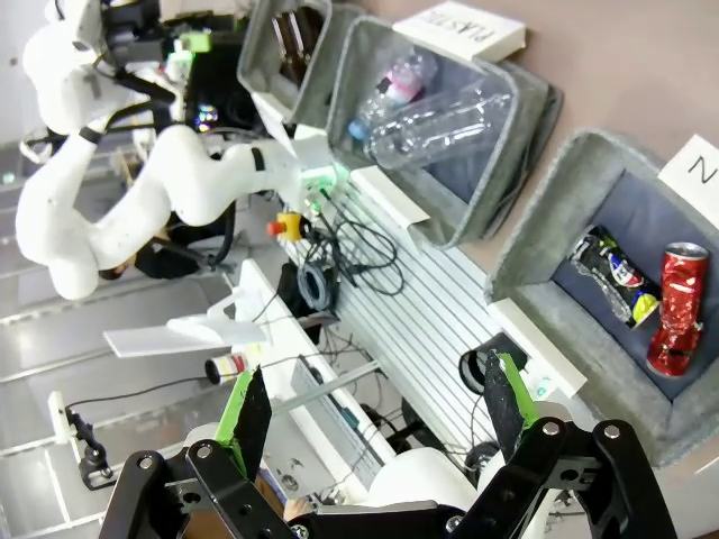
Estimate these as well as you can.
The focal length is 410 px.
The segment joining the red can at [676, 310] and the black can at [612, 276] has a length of 7.8 cm.
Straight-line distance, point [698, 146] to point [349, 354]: 94.4 cm.
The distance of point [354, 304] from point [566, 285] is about 63.5 cm.
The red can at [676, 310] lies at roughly 31.2 cm from the camera.
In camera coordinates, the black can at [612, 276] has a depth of 36.1 cm.
